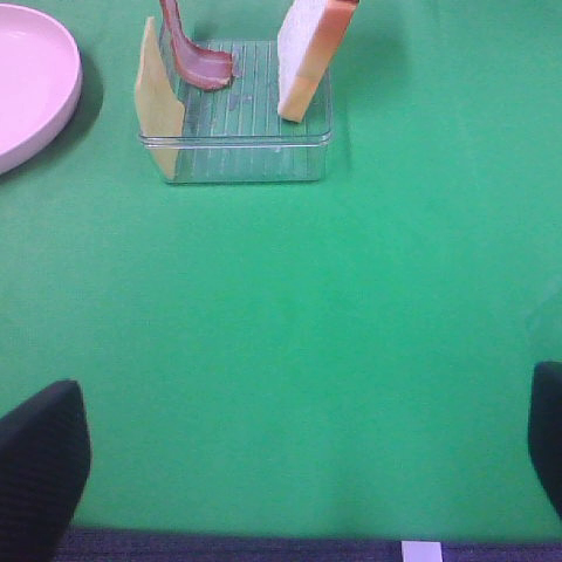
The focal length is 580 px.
For the tool tip to get to the bacon strip at (x=204, y=69), move it 7 cm to the left, 4 cm up and 43 cm forward.
